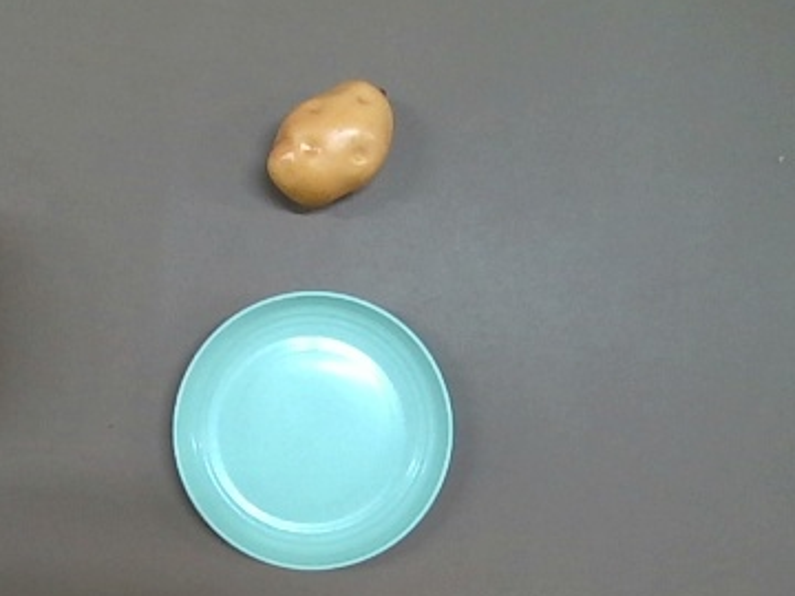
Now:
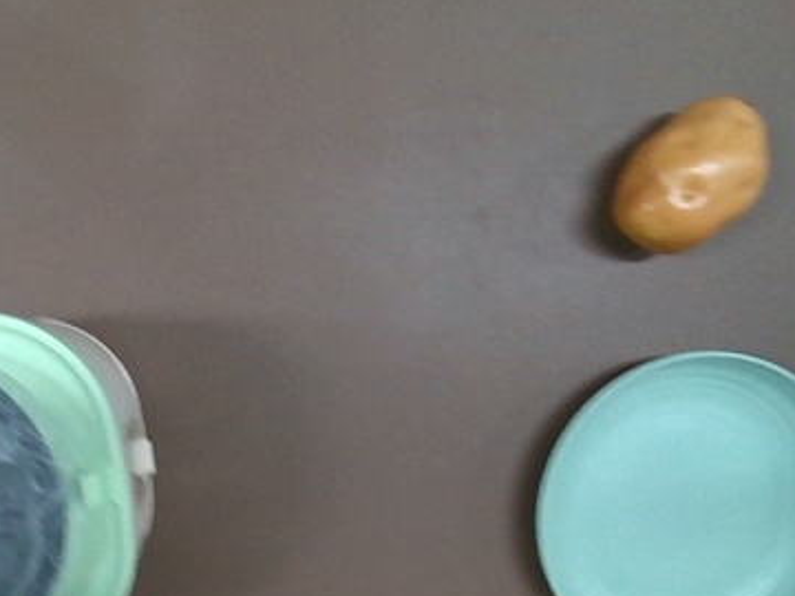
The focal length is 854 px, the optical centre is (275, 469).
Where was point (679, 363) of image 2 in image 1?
[303, 298]
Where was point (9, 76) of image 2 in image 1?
out of view
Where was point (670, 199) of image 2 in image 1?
[296, 154]
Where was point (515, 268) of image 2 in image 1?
[193, 202]
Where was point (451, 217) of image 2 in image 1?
[145, 151]
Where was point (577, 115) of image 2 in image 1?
[259, 85]
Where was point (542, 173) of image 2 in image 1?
[224, 127]
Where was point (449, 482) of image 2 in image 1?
[118, 373]
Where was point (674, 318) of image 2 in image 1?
[323, 266]
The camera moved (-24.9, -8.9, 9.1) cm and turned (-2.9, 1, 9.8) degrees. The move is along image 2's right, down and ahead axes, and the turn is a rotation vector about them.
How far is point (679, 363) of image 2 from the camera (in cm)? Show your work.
Match in image 1: (303, 298)
Lens distortion: small
With the camera's turn undone = (303, 298) rotated by (2.9, -1, -9.8) degrees = (255, 252)
Disparity in x = 255 - 679 = -424 px
Pixels from centre = 255 - 275 = -20 px
Depth = (focal length · move right - pixels from centre · move ahead) / disparity = (854 · (-24.9) - (-20) · 9.1) / (-424) = (-21264.6 - (-182)) / (-424) = -21082.6 / (-424) = 49.7 cm
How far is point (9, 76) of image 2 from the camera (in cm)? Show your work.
Match in image 1: out of view, so can't triangulate
Depth ≈ 48.3 cm
